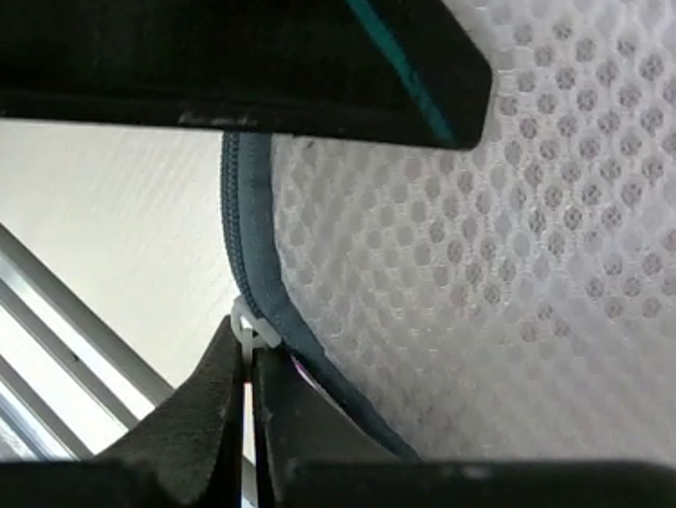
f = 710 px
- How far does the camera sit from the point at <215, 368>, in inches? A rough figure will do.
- About 4 in.
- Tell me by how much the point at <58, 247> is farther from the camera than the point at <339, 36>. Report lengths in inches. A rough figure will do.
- About 8 in.
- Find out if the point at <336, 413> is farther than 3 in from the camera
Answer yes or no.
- Yes.
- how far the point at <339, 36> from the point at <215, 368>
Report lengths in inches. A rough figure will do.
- About 2 in.
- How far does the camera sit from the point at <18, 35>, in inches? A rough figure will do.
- About 3 in.
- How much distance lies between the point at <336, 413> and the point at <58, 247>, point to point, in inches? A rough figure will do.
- About 9 in.
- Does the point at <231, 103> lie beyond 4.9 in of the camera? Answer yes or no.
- No.
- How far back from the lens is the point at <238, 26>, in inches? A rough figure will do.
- About 3 in.
